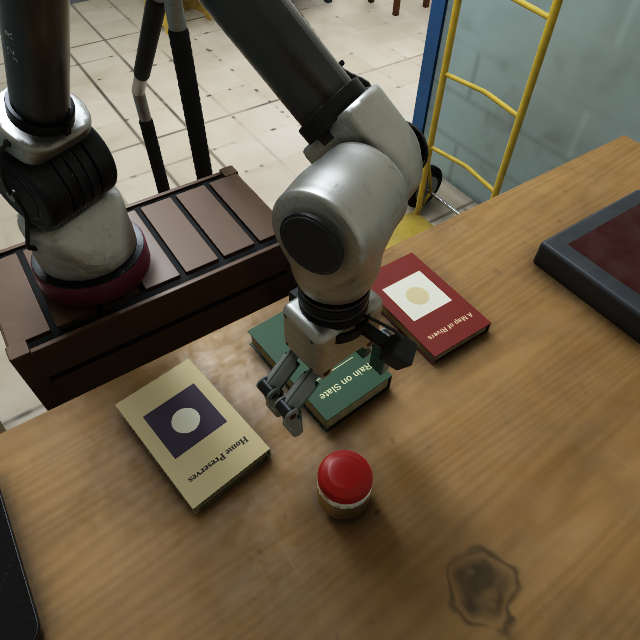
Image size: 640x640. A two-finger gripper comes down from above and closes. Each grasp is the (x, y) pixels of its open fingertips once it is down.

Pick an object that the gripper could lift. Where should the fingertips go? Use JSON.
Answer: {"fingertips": [[307, 479], [380, 490]]}

